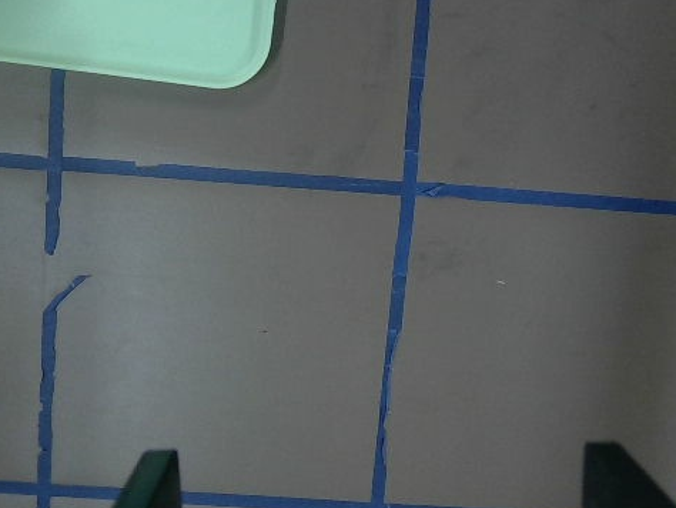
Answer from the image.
Say the depth of the point at x=629, y=251. Roughly is fine. Tell me briefly.
Answer:
About 476 millimetres from the camera.
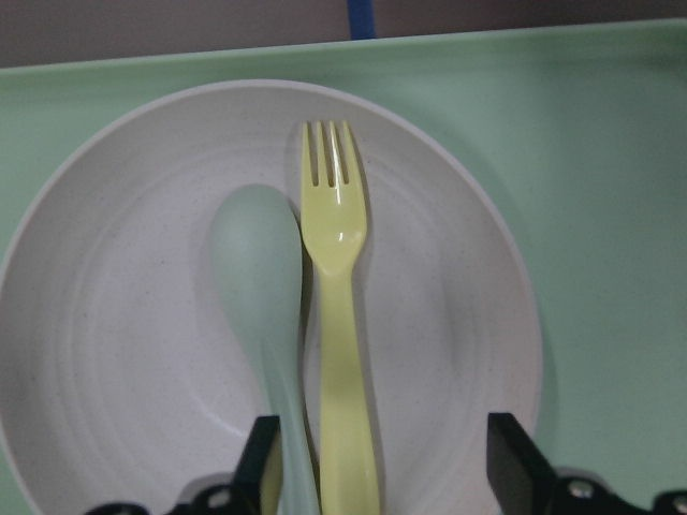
Say the depth of the point at x=333, y=221. Roughly is fine. Tell me briefly.
Answer:
About 193 millimetres from the camera.
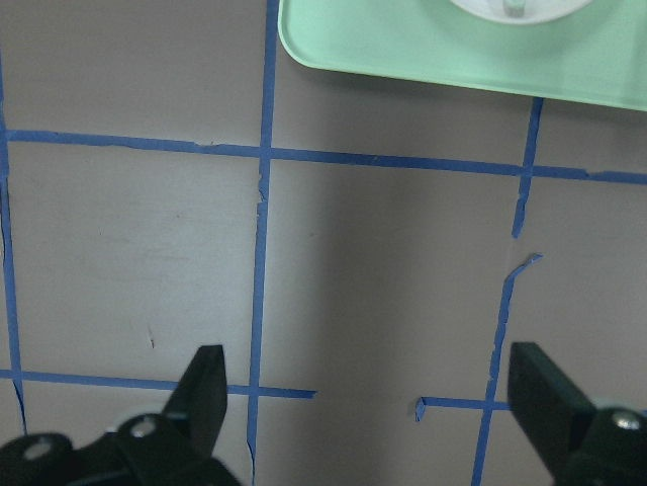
Say the depth of the point at x=81, y=169. Roughly is fine. Tell me briefly.
Answer:
About 424 millimetres from the camera.
